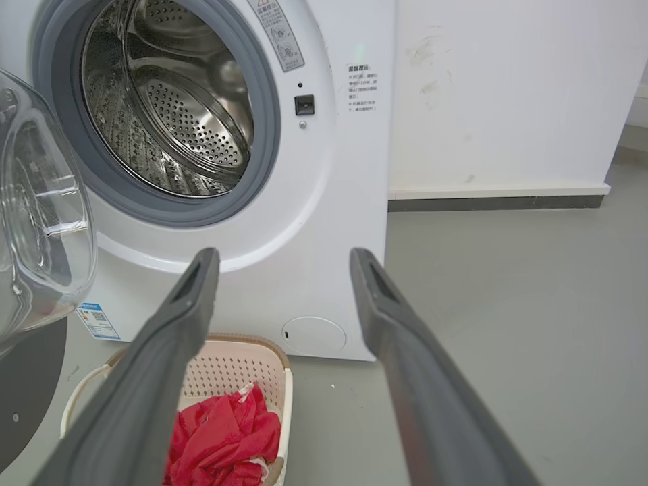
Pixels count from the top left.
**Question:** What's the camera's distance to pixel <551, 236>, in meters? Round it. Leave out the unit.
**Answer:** 0.97

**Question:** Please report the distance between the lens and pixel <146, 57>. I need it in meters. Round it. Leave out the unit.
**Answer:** 0.70

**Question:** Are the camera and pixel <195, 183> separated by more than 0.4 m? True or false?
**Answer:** true

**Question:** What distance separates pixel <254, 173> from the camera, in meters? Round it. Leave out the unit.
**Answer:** 0.44

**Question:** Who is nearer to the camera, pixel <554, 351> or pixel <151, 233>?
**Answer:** pixel <151, 233>

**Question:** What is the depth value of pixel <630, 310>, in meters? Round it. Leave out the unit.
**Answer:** 0.75

